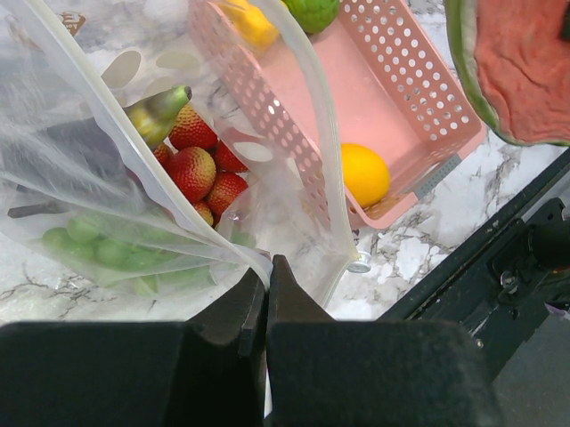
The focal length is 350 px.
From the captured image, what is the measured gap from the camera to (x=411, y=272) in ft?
1.355

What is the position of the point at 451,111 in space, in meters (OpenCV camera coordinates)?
(0.190, -0.124, 0.404)

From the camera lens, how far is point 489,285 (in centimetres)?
45.5

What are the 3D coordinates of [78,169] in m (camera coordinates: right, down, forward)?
(-0.108, -0.025, 0.179)

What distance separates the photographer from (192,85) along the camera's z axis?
35.9cm

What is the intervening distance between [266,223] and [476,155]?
0.371 metres

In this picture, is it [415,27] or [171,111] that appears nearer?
[171,111]

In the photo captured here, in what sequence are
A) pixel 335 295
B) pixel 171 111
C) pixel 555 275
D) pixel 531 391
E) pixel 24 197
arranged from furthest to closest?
pixel 555 275
pixel 531 391
pixel 335 295
pixel 24 197
pixel 171 111

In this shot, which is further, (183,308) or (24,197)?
(183,308)

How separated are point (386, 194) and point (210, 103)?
21.0 cm

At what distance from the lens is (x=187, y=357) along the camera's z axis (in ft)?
0.120

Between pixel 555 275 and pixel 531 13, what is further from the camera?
pixel 555 275

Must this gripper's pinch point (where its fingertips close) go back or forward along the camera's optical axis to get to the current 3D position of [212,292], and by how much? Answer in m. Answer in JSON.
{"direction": "forward", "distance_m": 0.168}

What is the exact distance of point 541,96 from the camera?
0.132 m

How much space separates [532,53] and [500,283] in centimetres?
41.1

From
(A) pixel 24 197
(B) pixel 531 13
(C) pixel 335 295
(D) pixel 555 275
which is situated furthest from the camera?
(D) pixel 555 275

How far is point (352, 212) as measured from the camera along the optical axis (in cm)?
31.4

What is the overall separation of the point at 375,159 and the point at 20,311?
0.335m

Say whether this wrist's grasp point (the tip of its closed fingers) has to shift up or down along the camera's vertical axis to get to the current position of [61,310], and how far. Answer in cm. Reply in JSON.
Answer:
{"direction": "down", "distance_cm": 5.6}

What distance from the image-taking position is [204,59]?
37.0 centimetres

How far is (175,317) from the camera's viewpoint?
0.308 m

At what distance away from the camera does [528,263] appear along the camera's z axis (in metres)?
0.473

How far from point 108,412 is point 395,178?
42.9 centimetres

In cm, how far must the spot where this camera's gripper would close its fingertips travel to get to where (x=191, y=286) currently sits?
17.0

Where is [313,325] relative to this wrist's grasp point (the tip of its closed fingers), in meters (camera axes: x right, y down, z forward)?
(0.009, -0.009, -0.116)

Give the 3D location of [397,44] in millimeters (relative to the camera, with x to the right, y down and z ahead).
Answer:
(129, -204, 408)

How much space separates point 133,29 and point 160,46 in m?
0.030
